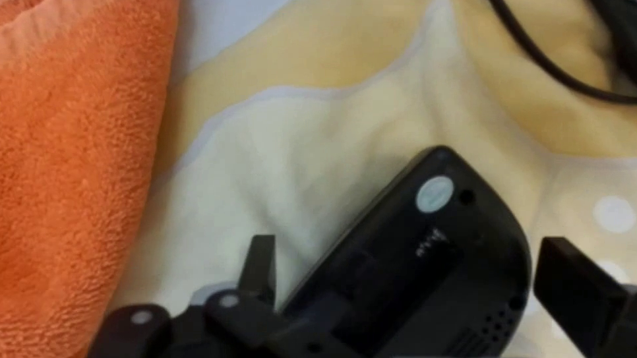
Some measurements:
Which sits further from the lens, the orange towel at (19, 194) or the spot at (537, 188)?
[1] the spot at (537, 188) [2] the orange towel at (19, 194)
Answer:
[1]
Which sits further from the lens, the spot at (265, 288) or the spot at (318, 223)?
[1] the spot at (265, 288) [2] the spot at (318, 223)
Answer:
[2]
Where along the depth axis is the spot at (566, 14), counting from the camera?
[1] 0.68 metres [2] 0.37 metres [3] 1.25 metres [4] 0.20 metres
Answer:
[4]
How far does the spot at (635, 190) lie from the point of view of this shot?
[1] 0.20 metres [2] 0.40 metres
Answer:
[1]
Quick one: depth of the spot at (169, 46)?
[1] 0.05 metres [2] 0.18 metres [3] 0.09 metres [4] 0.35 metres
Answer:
[2]
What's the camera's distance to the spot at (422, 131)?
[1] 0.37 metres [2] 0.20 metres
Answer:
[2]
